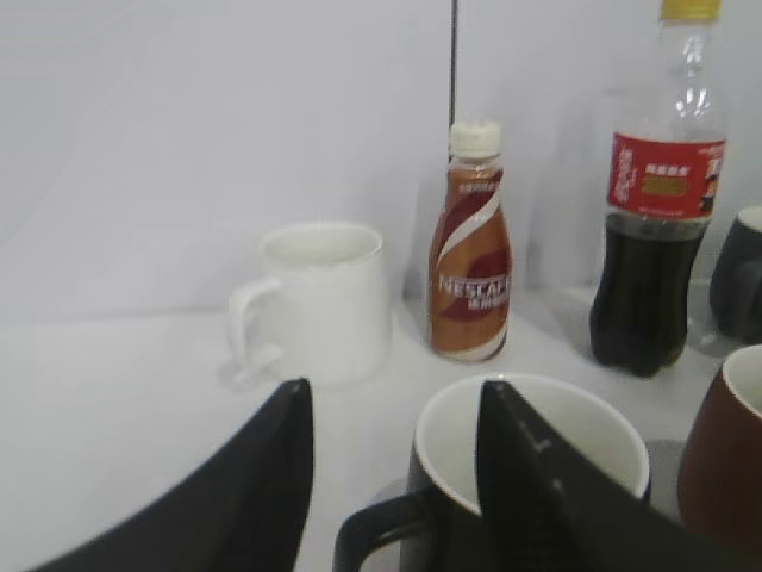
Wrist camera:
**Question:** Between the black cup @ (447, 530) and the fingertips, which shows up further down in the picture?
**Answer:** the black cup @ (447, 530)

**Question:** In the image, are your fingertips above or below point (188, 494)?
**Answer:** above

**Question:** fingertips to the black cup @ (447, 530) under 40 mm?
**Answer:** no

